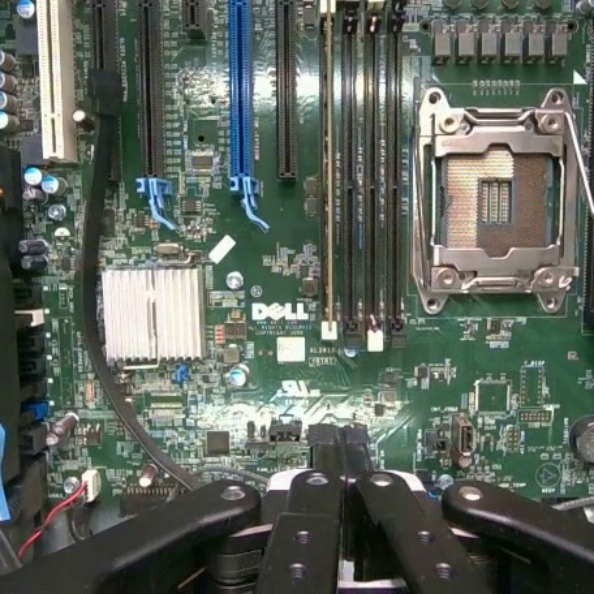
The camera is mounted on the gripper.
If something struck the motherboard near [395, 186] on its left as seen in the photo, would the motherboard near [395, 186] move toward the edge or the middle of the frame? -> The edge.
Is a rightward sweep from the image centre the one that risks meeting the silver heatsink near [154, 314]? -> No.
